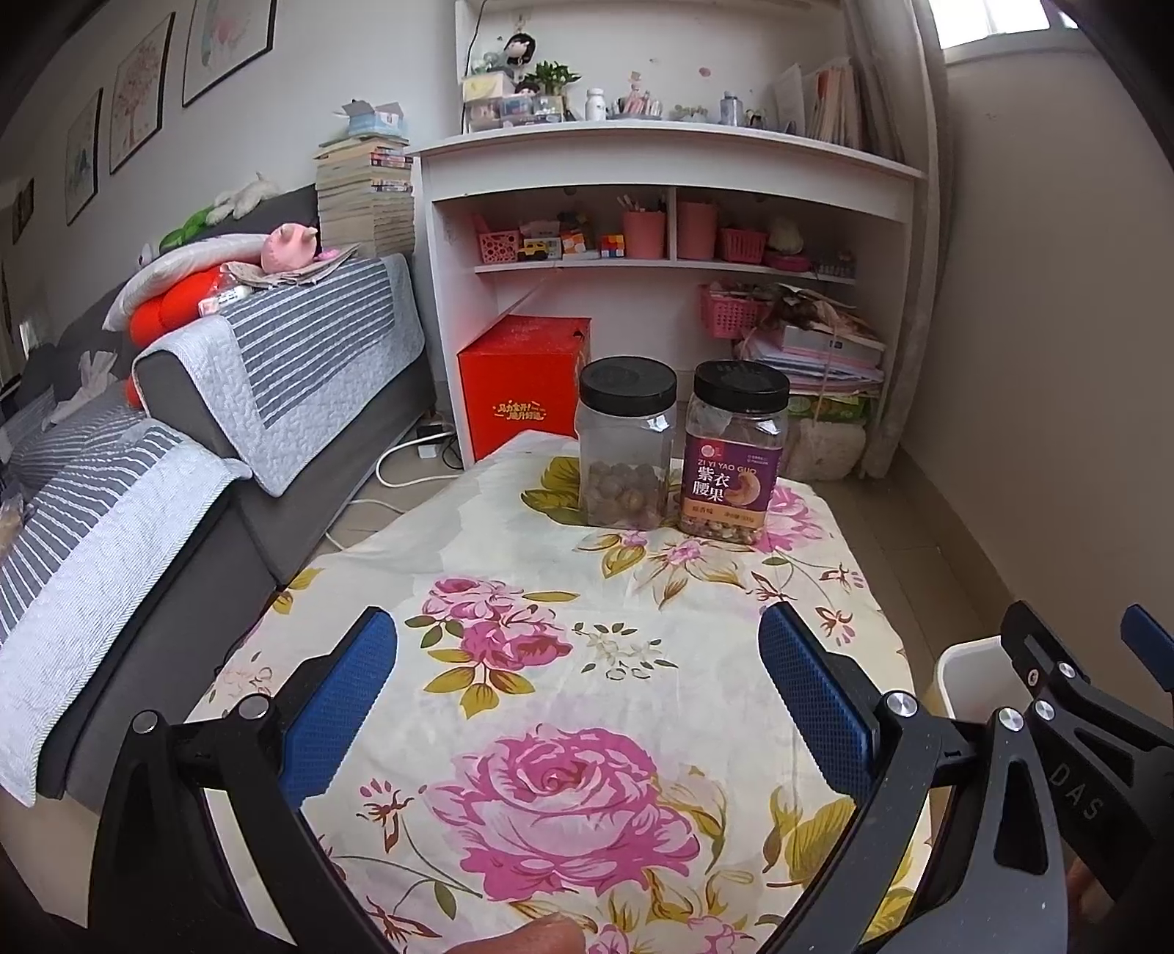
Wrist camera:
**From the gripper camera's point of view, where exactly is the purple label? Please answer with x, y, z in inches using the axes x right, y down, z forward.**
(5.6, -0.1, 16.4)

